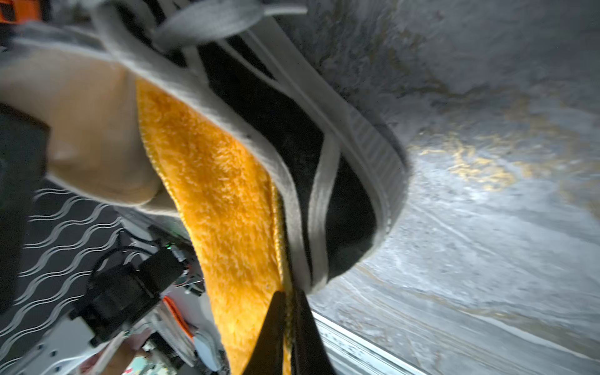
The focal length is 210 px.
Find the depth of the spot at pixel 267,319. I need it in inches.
2.9
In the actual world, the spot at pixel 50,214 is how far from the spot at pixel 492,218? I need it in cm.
71.6
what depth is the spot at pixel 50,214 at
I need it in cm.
45.4
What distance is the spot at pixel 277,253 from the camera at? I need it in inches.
3.4
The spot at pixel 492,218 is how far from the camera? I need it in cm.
11.4
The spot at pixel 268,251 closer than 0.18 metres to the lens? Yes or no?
Yes
